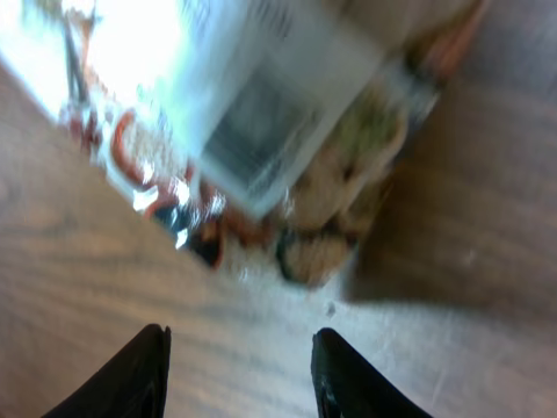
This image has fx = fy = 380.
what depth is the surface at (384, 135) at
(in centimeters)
6.6
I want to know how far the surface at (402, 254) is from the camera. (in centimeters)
9.8
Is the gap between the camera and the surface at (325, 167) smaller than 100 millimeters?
yes
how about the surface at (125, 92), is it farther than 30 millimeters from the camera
yes
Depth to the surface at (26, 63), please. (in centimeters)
8.2
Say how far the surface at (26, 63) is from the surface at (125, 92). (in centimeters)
3.1
